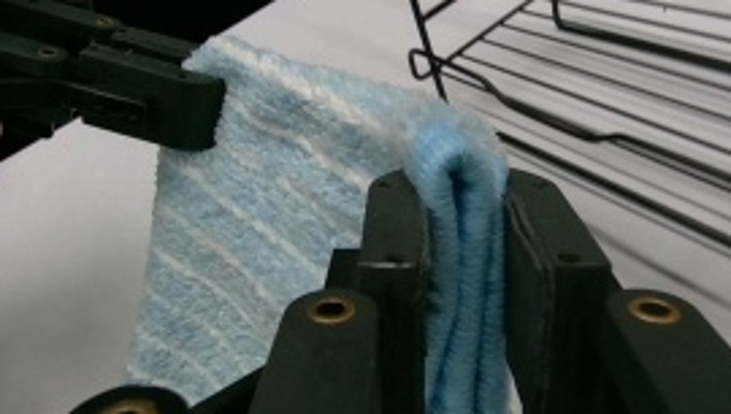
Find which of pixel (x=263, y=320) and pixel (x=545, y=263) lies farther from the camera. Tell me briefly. Checking pixel (x=263, y=320) against pixel (x=545, y=263), the farther from the camera turns out to be pixel (x=263, y=320).
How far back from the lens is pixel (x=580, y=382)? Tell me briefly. Along the camera's viewing axis, pixel (x=580, y=382) is 7.8 centimetres out.
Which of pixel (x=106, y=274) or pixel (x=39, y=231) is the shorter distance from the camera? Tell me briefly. Looking at pixel (x=106, y=274) and pixel (x=39, y=231), the camera sits closer to pixel (x=106, y=274).
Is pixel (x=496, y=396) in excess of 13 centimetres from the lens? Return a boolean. False
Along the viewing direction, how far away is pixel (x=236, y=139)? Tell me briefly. Pixel (x=236, y=139) lies at roughly 17.3 centimetres from the camera.
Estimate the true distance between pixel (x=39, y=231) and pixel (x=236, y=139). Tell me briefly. The direct distance between pixel (x=39, y=231) and pixel (x=236, y=139) works out to 29.3 centimetres.
